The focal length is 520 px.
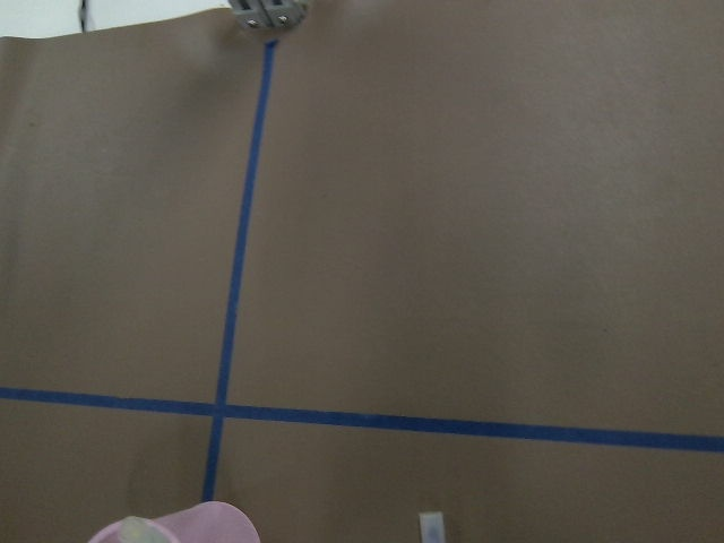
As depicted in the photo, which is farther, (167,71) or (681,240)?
(167,71)

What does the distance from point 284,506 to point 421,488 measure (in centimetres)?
10.5

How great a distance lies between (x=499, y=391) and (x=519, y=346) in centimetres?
3.6

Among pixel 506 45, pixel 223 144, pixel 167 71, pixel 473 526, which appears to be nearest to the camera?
pixel 473 526

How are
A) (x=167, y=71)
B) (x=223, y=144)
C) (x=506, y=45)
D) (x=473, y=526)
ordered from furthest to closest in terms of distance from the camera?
(x=167, y=71)
(x=223, y=144)
(x=506, y=45)
(x=473, y=526)

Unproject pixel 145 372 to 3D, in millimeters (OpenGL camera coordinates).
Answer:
(-188, -90, -453)

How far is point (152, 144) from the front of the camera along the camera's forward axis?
1.701 ft

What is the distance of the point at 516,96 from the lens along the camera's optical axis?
1.422 ft

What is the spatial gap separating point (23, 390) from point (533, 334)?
45.4 centimetres

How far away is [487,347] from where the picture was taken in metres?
0.387

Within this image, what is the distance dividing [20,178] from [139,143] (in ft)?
0.478

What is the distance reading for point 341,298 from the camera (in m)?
0.426

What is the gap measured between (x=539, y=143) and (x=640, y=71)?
0.097 meters

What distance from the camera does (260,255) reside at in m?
0.455

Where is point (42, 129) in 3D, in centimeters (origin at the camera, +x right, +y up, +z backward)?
(-34.7, 15.2, -56.4)

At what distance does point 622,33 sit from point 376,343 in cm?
32.2

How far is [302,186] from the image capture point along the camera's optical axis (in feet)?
1.516

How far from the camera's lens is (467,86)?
447 mm

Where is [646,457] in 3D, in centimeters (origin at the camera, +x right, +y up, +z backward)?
(18.7, -12.4, -34.3)

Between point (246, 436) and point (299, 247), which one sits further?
point (299, 247)

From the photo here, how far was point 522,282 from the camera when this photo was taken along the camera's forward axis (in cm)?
39.3

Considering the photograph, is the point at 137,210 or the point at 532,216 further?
the point at 137,210

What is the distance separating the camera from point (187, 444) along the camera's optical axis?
1.396 ft
